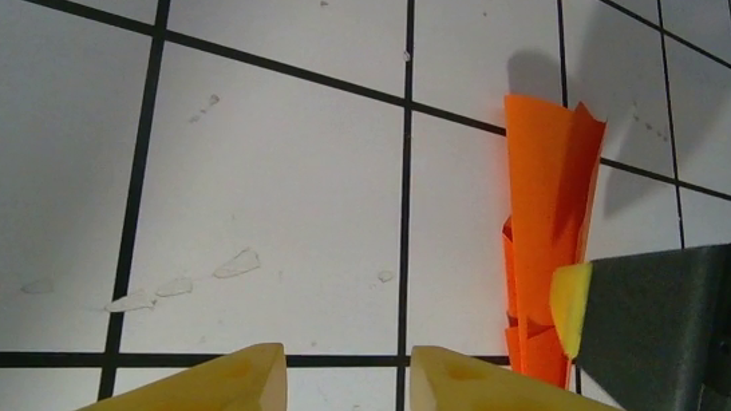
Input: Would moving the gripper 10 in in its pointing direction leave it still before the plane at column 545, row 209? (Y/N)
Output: N
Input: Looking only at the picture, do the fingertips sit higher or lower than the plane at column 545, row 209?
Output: lower
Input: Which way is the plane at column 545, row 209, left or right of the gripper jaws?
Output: right
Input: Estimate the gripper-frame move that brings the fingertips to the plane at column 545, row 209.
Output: right 3.6 in, down 1.8 in, forward 5.5 in
